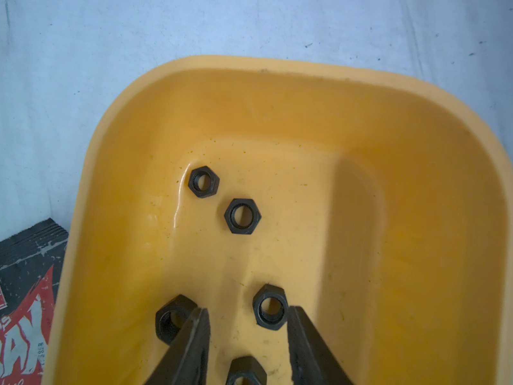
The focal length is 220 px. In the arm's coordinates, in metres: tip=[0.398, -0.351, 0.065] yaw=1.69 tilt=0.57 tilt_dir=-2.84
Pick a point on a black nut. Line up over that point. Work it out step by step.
Black nut: pixel (170, 317)
Where the gripper would land: (246, 285)
Error right in the picture ~ -0.046 m
Error up in the picture ~ -0.018 m
Picture right, in the arm's axes = (cos(yaw), sin(yaw)) = (cos(1.69), sin(1.69)) = (-0.119, 0.993)
Picture up, in the arm's axes = (-sin(yaw), cos(yaw)) = (-0.993, -0.119)
Move = error right * picture right + error up * picture up = -0.046 * (-0.119, 0.993) + (-0.018) * (-0.993, -0.119) = (0.023, -0.044) m
Goal = tip + move = (0.398, -0.351) + (0.023, -0.044) = (0.421, -0.395) m
Length of the move = sqrt(0.023**2 + (-0.044)**2) = 0.050 m
Lined up before moving (within 0.02 m)? 0.050 >= 0.02, so no
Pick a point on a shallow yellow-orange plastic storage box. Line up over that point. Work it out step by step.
Shallow yellow-orange plastic storage box: pixel (373, 170)
Where the gripper would land: (246, 285)
Error right in the picture ~ 0.074 m
Error up in the picture ~ 0.066 m
Picture right, in the arm's axes = (cos(yaw), sin(yaw)) = (cos(1.69), sin(1.69)) = (-0.119, 0.993)
Picture up, in the arm's axes = (-sin(yaw), cos(yaw)) = (-0.993, -0.119)
Move = error right * picture right + error up * picture up = 0.074 * (-0.119, 0.993) + 0.066 * (-0.993, -0.119) = (-0.074, 0.066) m
Goal = tip + move = (0.398, -0.351) + (-0.074, 0.066) = (0.324, -0.285) m
Length of the move = sqrt((-0.074)**2 + 0.066**2) = 0.099 m
Lined up before moving (within 0.02 m)? 0.099 >= 0.02, so no
